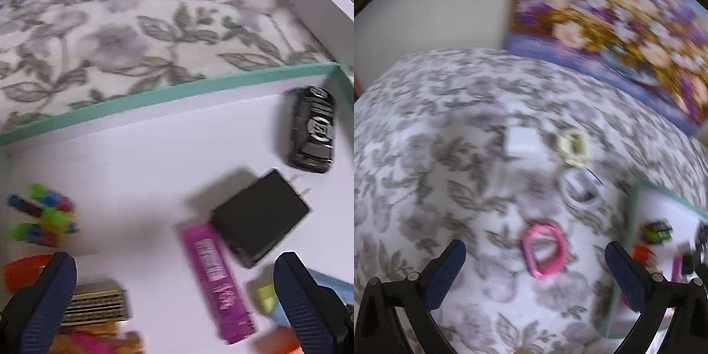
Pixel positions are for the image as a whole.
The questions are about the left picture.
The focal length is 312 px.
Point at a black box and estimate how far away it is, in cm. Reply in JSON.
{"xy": [260, 225], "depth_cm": 17.4}
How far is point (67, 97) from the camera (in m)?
0.259
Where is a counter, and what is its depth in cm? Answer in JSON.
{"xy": [123, 29], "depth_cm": 28.7}
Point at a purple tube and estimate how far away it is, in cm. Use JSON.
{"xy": [216, 282], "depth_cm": 17.9}
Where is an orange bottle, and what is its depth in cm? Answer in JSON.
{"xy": [24, 270], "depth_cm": 18.1}
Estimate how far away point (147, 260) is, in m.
0.199
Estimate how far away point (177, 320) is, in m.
0.183
